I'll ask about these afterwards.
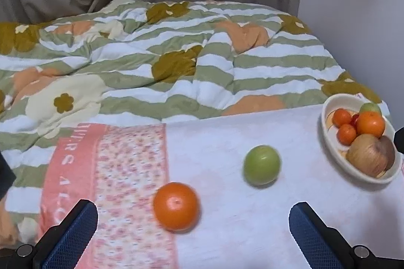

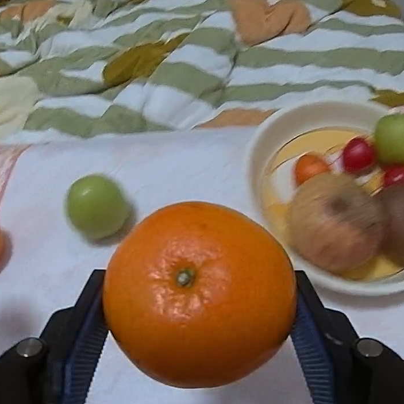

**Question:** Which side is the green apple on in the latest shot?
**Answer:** left

